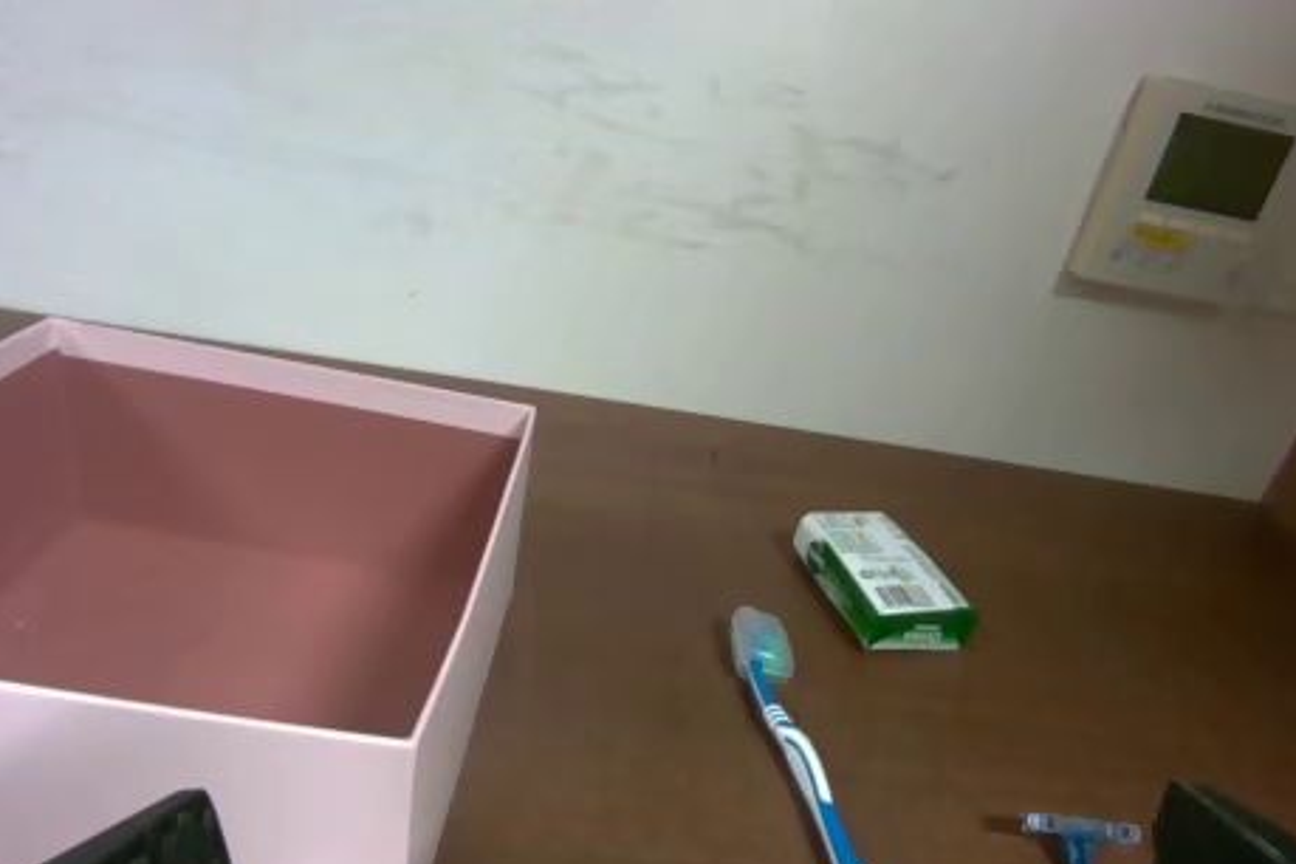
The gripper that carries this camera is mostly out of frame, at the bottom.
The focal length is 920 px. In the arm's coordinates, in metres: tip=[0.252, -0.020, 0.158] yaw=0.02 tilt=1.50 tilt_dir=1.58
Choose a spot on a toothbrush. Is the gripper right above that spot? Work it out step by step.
Toothbrush: at (760, 636)
Spot straight below the gripper: below the picture
Error right in the picture ≈ 0.070 m
Error up in the picture ≈ 0.257 m
Picture right, in the arm's axes = (cos(yaw), sin(yaw)) = (cos(0.02), sin(0.02)) = (1.000, 0.020)
Picture up, in the arm's axes = (-sin(yaw), cos(yaw)) = (-0.020, 1.000)
Move = error right × picture right + error up × picture up = 0.070 × (1.000, 0.020) + 0.257 × (-0.020, 1.000) = (0.065, 0.258) m
Target = tip + move = (0.252, -0.020) + (0.065, 0.258) = (0.317, 0.238) m
Distance to move = √(0.065² + 0.258²) = 0.266 m
Lined up (within 0.02 m)? 0.266 ≥ 0.02, so no
